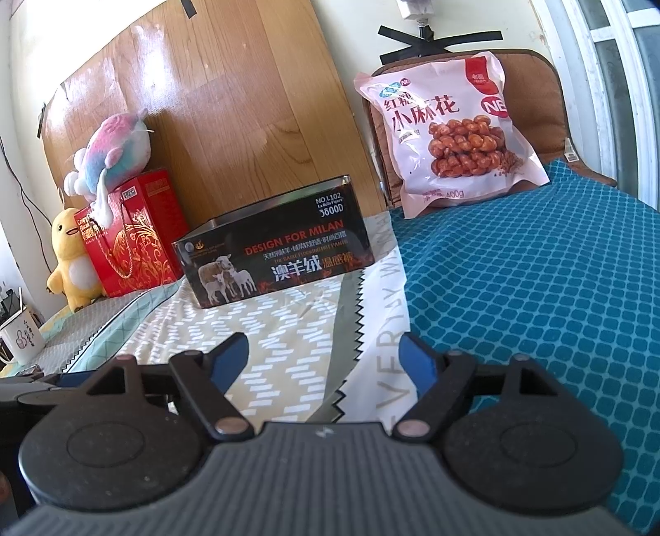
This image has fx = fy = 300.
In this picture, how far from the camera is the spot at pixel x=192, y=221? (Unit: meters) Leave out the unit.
0.567
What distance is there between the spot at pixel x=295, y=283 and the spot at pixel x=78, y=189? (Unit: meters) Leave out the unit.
0.467
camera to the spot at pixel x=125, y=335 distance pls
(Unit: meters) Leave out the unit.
0.329
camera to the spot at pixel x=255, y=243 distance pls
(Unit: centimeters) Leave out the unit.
30.1
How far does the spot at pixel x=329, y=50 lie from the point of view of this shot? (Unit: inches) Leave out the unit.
15.6
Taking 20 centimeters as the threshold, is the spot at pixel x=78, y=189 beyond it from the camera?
yes
